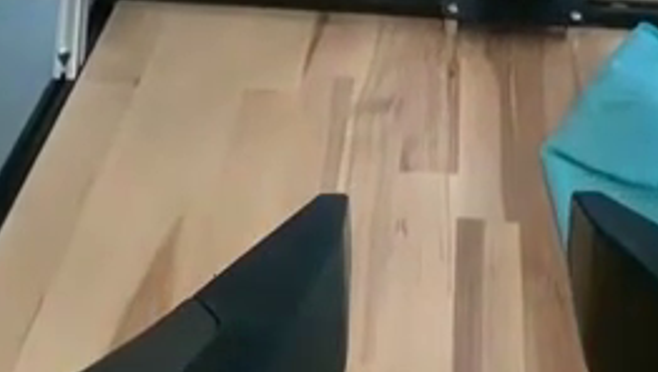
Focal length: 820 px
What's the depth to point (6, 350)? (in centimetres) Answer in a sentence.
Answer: The z-distance from the camera to point (6, 350) is 53.4 centimetres.
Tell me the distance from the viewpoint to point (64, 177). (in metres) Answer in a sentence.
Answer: In camera coordinates, point (64, 177) has a depth of 0.623 metres.
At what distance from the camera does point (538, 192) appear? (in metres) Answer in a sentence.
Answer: Point (538, 192) lies at roughly 0.597 metres from the camera.
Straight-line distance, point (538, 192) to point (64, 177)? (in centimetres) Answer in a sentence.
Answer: As the crow flies, point (538, 192) to point (64, 177) is 35.2 centimetres.
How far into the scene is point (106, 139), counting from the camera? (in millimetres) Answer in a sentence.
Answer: Measured from the camera, point (106, 139) is 647 millimetres away.
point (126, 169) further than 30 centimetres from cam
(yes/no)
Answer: Yes
